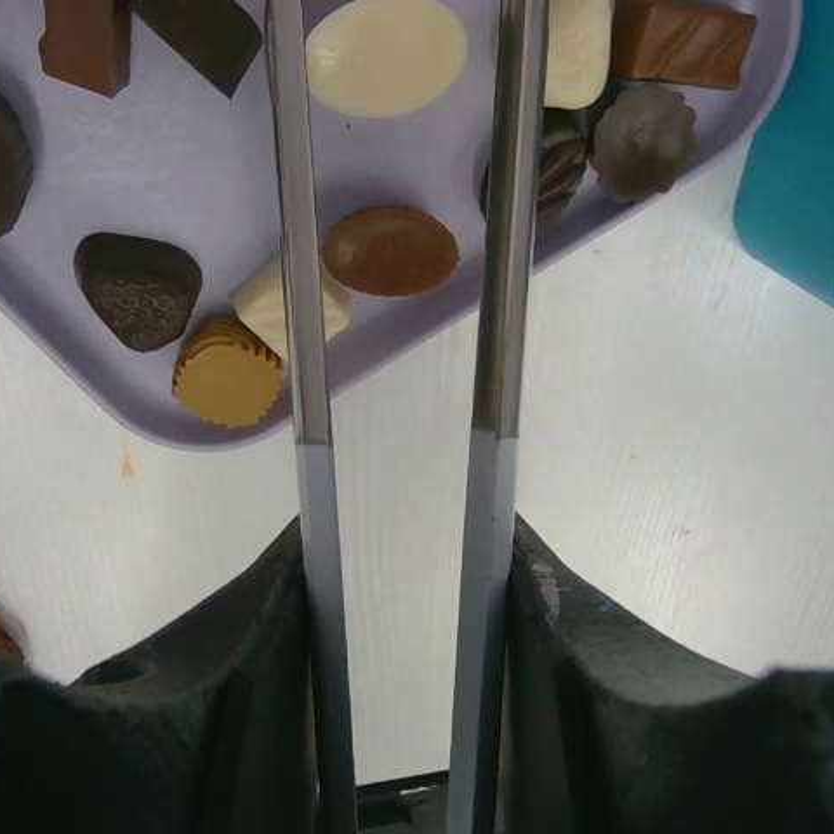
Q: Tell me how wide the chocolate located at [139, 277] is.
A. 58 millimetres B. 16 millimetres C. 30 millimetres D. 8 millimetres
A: C
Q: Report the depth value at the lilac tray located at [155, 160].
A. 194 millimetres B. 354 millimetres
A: A
